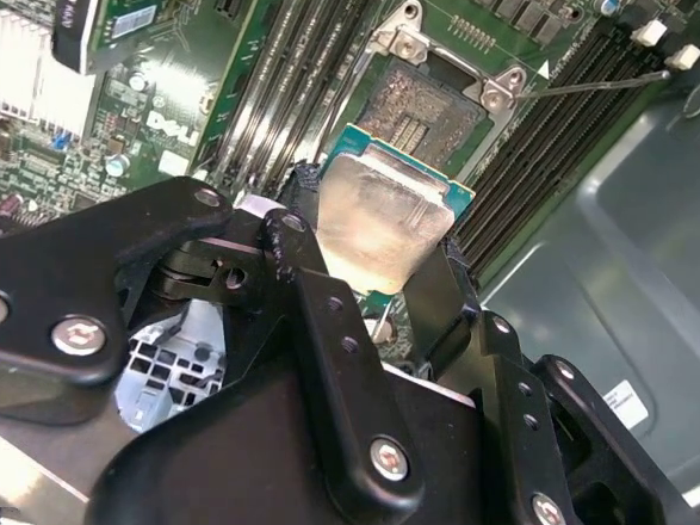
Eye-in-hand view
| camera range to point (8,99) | 20.8cm |
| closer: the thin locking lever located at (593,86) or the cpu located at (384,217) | the cpu |
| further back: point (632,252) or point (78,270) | point (632,252) |
